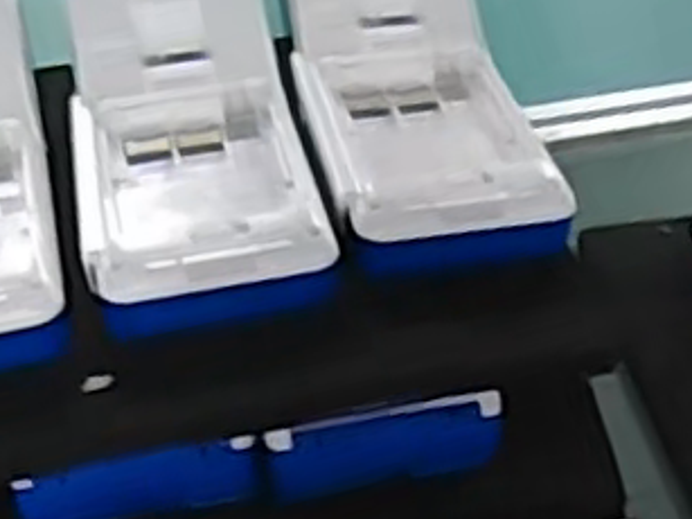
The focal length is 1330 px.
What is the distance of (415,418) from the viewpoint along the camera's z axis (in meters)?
0.433

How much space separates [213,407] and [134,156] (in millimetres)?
119

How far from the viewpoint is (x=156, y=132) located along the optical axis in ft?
1.686

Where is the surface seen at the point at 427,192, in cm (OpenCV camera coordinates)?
(2.8, -2.3, 45.2)

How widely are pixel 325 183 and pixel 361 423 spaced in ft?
0.281

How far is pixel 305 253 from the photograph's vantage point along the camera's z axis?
43.0cm

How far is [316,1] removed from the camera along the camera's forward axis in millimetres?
545

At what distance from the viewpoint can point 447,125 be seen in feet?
1.666

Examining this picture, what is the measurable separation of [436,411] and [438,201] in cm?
7.0

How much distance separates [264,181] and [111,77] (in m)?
0.084

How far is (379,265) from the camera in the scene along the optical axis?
1.455 feet

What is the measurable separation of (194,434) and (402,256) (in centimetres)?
8.9

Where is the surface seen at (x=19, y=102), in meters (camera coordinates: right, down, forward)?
(-0.122, -0.059, 0.504)

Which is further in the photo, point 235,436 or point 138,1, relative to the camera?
point 138,1

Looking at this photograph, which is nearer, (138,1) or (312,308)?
(312,308)

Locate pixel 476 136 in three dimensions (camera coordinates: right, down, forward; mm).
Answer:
(49, -46, 498)

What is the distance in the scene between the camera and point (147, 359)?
1.405 feet

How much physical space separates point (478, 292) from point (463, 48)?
0.130 metres

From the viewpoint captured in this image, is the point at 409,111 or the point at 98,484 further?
the point at 409,111

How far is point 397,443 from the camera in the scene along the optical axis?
433mm

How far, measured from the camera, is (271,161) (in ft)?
1.600
